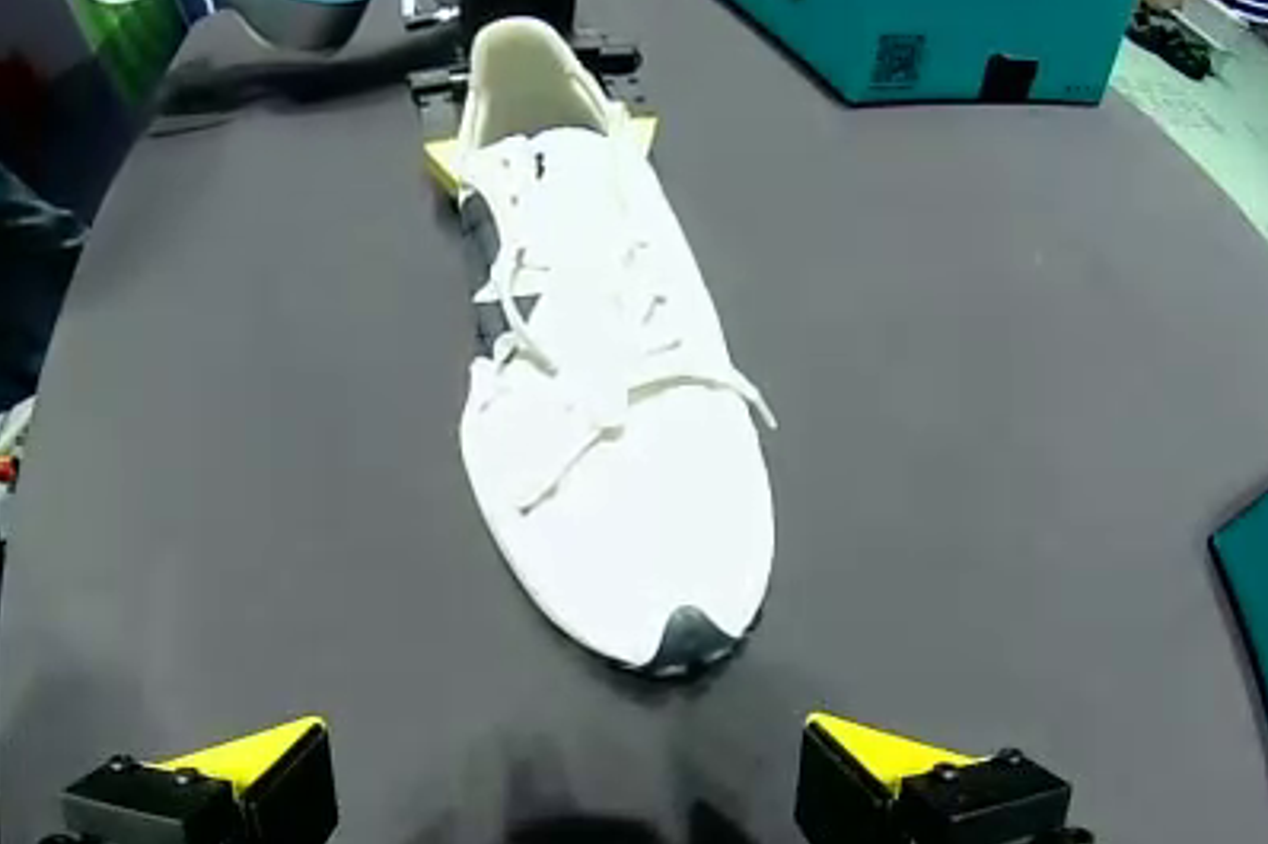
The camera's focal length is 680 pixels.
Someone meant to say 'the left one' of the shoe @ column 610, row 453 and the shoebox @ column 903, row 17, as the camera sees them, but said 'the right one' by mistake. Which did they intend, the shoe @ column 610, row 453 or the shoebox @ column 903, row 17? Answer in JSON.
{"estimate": "the shoe"}
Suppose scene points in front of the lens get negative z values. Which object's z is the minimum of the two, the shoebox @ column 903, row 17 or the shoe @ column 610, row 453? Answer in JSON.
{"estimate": "the shoebox"}
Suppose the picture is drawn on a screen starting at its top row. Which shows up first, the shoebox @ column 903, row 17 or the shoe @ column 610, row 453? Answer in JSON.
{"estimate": "the shoebox"}
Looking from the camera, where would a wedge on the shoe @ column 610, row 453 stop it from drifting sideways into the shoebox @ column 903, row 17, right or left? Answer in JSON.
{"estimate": "right"}
